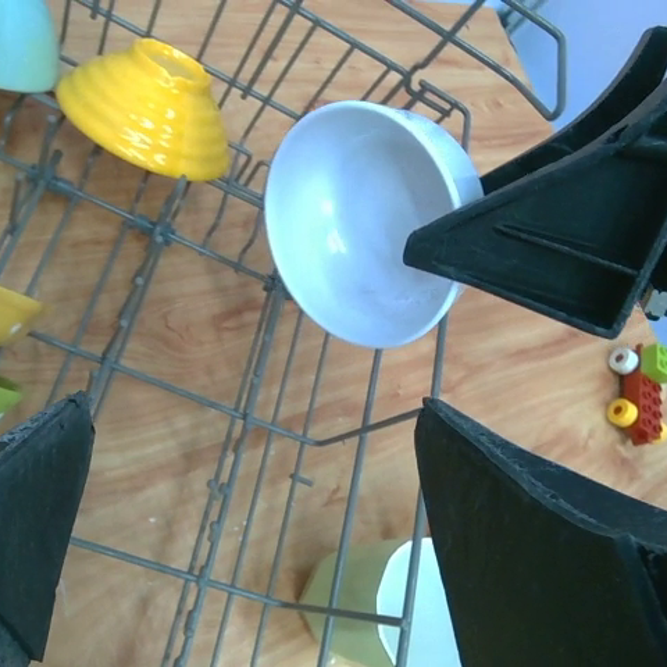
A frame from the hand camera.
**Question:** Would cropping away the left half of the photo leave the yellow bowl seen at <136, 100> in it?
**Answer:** No.

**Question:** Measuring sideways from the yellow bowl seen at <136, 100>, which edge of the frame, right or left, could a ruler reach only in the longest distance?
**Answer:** Right.

